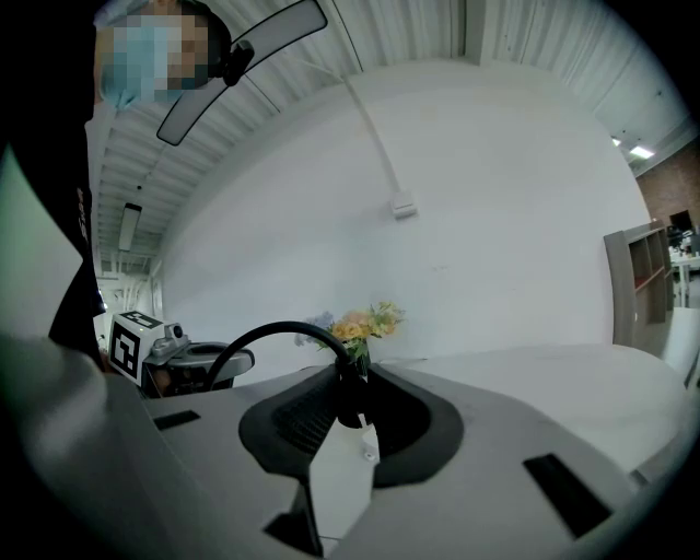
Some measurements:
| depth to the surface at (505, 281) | 19 inches |
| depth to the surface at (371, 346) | 25 inches |
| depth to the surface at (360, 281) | 26 inches |
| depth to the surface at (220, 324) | 39 inches |
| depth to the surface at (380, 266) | 25 inches |
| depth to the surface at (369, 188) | 26 inches |
